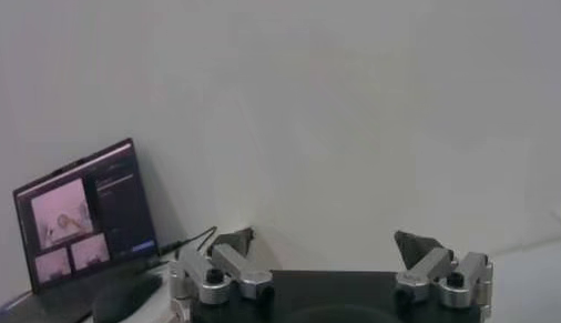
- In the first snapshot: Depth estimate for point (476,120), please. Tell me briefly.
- The depth at point (476,120) is 59.3 centimeters.
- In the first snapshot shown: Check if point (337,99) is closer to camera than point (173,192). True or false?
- true
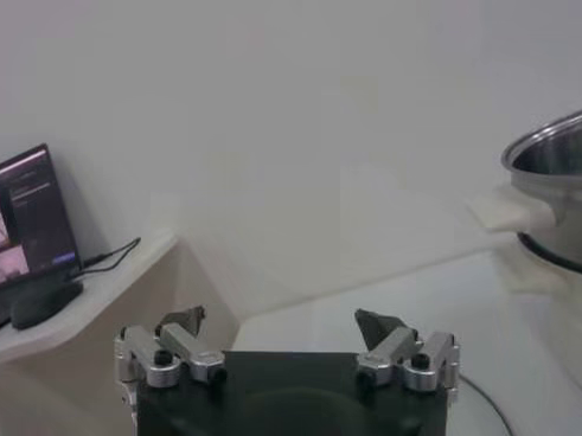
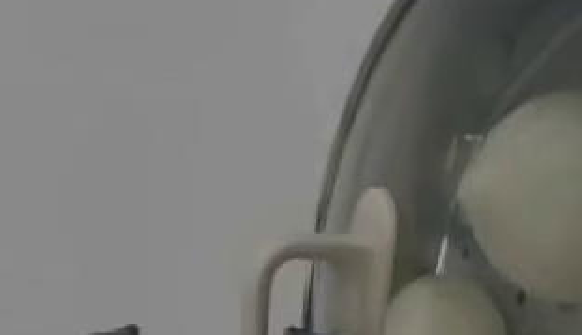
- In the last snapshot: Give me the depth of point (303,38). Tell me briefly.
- Looking through the camera, point (303,38) is about 55.6 centimeters away.
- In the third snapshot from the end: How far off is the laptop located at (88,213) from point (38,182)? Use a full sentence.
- Going straight from point (38,182) to the laptop located at (88,213) covers 16.5 centimeters.
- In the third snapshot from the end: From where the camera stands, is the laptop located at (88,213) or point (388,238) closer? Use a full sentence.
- Measured from the camera, the closer of the laptop located at (88,213) and point (388,238) is point (388,238).
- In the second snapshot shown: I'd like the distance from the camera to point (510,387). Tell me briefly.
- From the lens, point (510,387) is about 40.8 centimeters away.
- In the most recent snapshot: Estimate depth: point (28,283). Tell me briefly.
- In camera coordinates, point (28,283) has a depth of 50.8 centimeters.
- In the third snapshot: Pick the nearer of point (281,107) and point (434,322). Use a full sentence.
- Of point (281,107) and point (434,322), the camera is closer to point (434,322).
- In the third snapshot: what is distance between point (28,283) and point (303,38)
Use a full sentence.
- Measured point to point, point (28,283) and point (303,38) are 32.4 centimeters apart.
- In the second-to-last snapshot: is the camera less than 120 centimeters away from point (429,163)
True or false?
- true
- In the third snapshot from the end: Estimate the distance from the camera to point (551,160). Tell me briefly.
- Along the camera's viewing axis, point (551,160) is 56.9 centimeters out.
